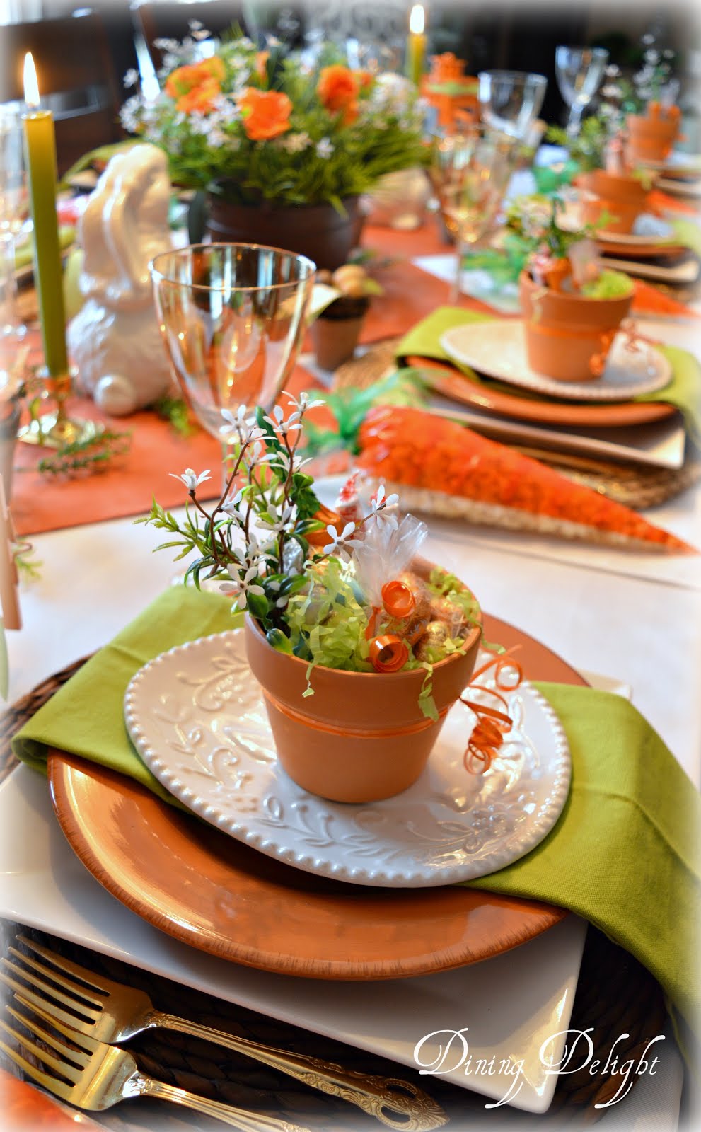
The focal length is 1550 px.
1. Of the two, the white ceramic bunny figurine and the scalloped white plate at pixel (332, 837), which one is farther back?
the white ceramic bunny figurine
2. Tell me how wide the small terracotta pot with greenery at pixel (332, 615) is.
around 98 millimeters
3. Measure the white ceramic bunny figurine for me, longest side.
around 210 millimeters
4. In this picture, how far from the camera is the orange charger plate at pixel (280, 893)?
around 733 millimeters
5. What's the overall length of the small terracotta pot with greenery at pixel (332, 615)?
around 194 millimeters
